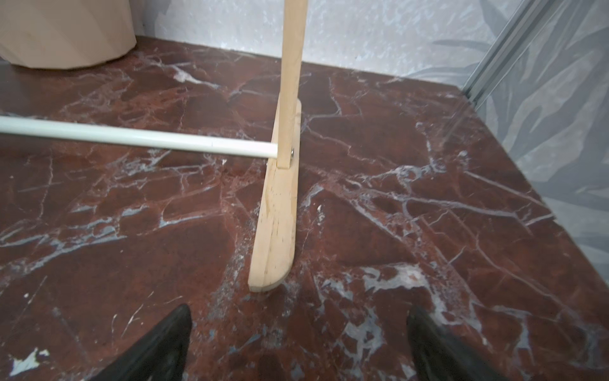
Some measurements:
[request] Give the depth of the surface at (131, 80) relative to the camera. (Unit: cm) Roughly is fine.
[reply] roughly 27 centimetres
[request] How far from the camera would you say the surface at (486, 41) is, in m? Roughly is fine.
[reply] roughly 0.36 metres
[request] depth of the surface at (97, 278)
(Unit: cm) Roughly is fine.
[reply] roughly 14 centimetres
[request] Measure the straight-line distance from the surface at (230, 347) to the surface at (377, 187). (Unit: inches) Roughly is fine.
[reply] roughly 7 inches
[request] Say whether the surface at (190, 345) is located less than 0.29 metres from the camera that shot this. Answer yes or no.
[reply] yes
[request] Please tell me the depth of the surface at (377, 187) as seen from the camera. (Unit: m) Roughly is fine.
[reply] roughly 0.22 metres
